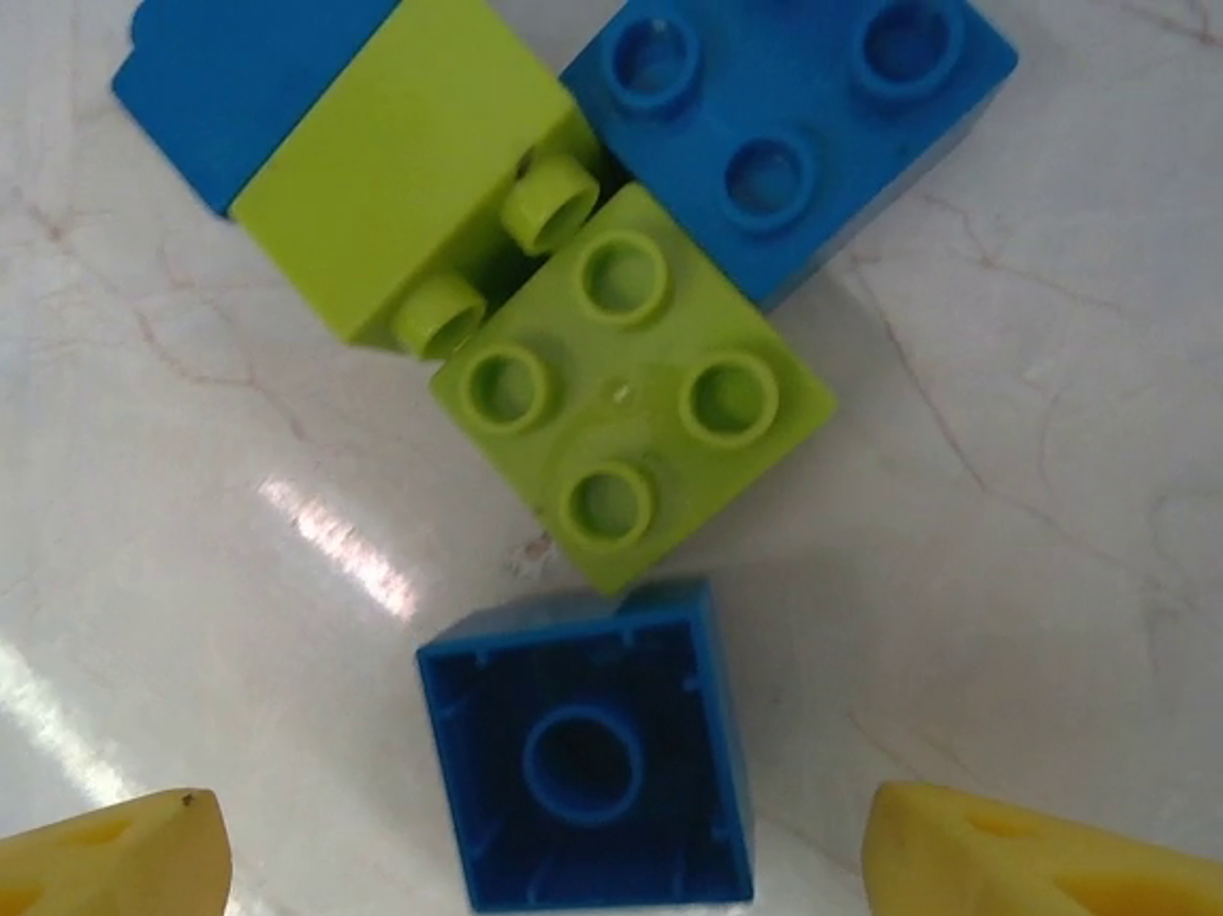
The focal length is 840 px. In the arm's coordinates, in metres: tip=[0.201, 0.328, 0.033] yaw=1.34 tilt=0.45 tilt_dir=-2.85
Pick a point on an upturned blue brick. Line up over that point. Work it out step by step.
Upturned blue brick: pixel (588, 748)
Going straight down, the gripper lands at: (548, 821)
Error right in the picture ≈ 0.003 m
Error up in the picture ≈ 0.007 m
Picture right, in the arm's axes = (cos(yaw), sin(yaw)) = (cos(1.34), sin(1.34)) = (0.229, 0.973)
Picture up, in the arm's axes = (-sin(yaw), cos(yaw)) = (-0.973, 0.229)
Move = error right × picture right + error up × picture up = 0.003 × (0.229, 0.973) + 0.007 × (-0.973, 0.229) = (-0.006, 0.005) m
Target = tip + move = (0.201, 0.328) + (-0.006, 0.005) = (0.195, 0.333) m
Length of the move = √((-0.006)² + 0.005²) = 0.008 m
Lined up before moving (within 0.02 m)? 0.008 < 0.02, so yes
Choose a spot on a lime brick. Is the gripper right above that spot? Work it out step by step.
Lime brick: pixel (634, 385)
Going straight down, the gripper lands at: (548, 821)
Error right in the picture ≈ 0.011 m
Error up in the picture ≈ 0.049 m
Picture right, in the arm's axes = (cos(yaw), sin(yaw)) = (cos(1.34), sin(1.34)) = (0.229, 0.973)
Picture up, in the arm's axes = (-sin(yaw), cos(yaw)) = (-0.973, 0.229)
Move = error right × picture right + error up × picture up = 0.011 × (0.229, 0.973) + 0.049 × (-0.973, 0.229) = (-0.045, 0.022) m
Target = tip + move = (0.201, 0.328) + (-0.045, 0.022) = (0.156, 0.350) m
Length of the move = √((-0.045)² + 0.022²) = 0.050 m
Lined up (within 0.02 m)? 0.050 ≥ 0.02, so no
